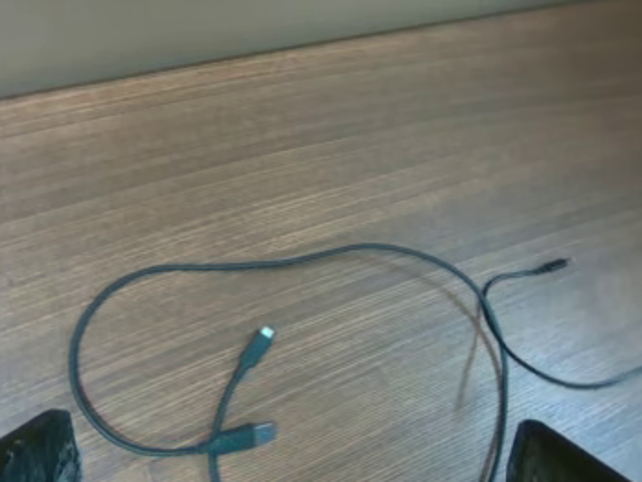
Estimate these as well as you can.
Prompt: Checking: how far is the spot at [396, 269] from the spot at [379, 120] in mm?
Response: 141 millimetres

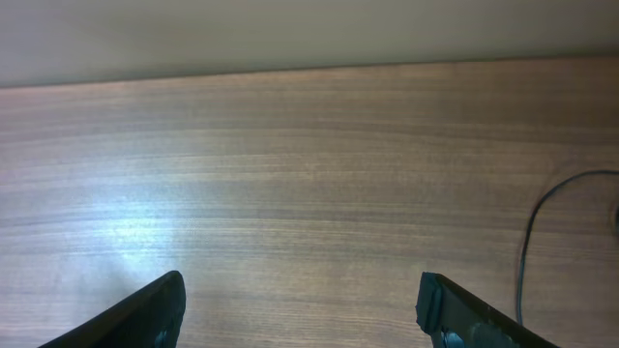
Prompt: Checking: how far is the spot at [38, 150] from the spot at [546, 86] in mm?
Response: 768 millimetres

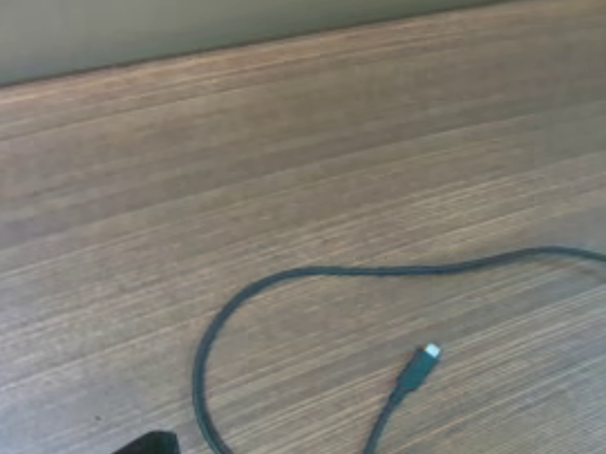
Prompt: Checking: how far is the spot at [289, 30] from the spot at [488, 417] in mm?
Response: 290 millimetres

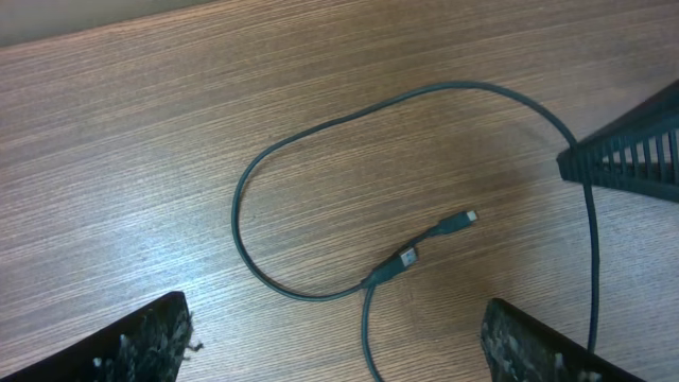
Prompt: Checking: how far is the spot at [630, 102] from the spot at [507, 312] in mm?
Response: 323 millimetres

